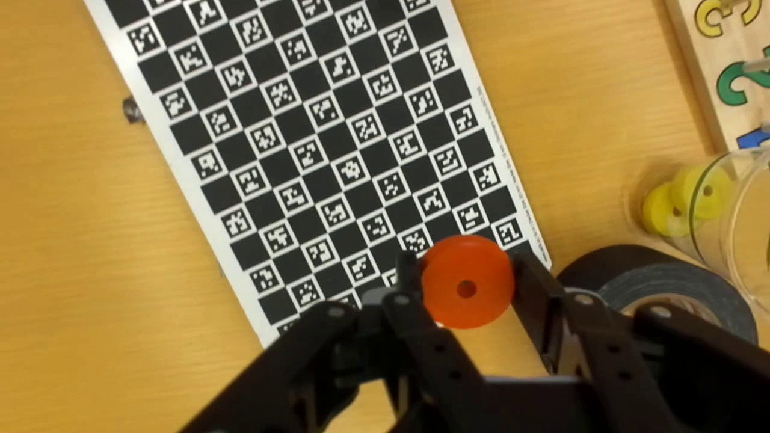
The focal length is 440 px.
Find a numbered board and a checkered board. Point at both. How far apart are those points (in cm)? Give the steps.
Numbered board: at (723, 32), depth ≈ 27.4 cm
Checkered board: at (311, 98), depth ≈ 27.4 cm
Difference in the image plane ≈ 25.8 cm
Depth difference = 27.4 - 27.4 = 0.0 cm
Total distance = √(difference in the image plane² + depth difference²) = √(25.8² + 0.0²) = 25.8 cm
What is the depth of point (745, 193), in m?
0.210
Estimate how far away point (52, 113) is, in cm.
28.8
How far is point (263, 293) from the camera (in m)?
0.287
